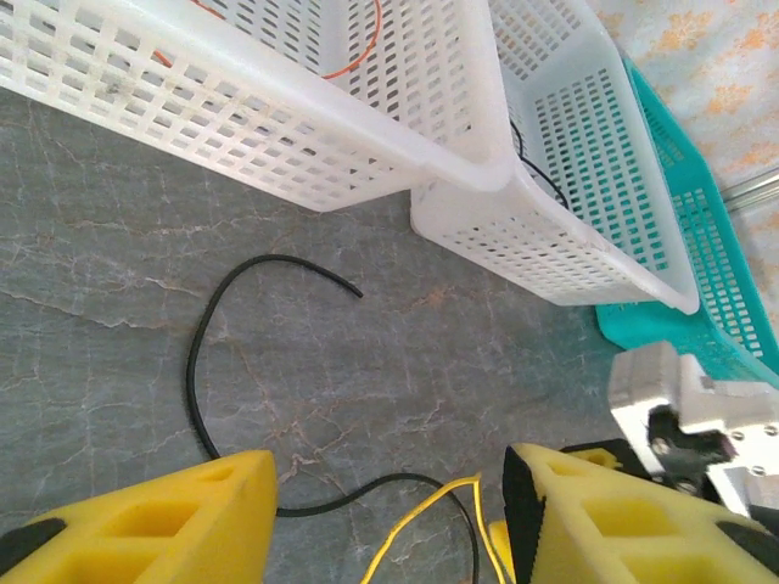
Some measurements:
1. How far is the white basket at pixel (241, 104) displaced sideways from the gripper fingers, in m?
I'd say 0.053m to the left.
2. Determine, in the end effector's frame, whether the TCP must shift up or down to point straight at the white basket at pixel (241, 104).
Shift up.
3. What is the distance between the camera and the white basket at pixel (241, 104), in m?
About 0.168m from the camera.
